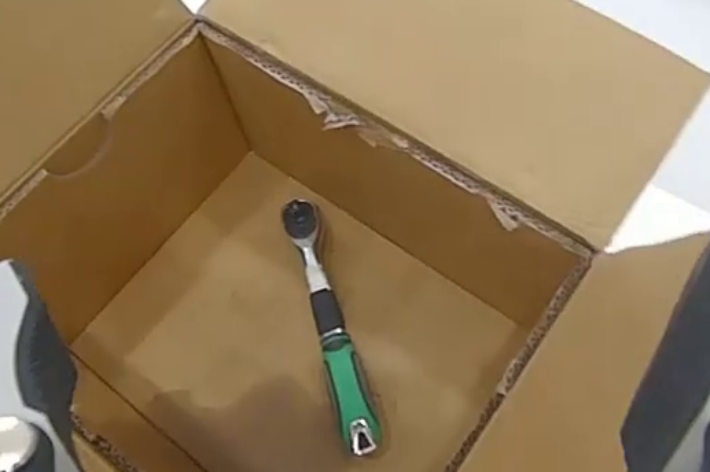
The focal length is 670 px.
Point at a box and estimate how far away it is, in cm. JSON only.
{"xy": [416, 15], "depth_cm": 40.8}
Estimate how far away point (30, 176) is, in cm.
39.5
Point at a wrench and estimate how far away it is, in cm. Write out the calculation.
Location: (328, 323)
Edge pixels: (295, 199), (368, 456)
Size in the image = √((368 - 295)² + (456 - 199)²) = 267 px
Real size ≈ 19.5 cm
Depth = focal length · real size / size in the image = 670 · 19.5 / 267 = 48.9 cm
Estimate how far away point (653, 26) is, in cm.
145.9
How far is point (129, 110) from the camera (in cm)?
43.2
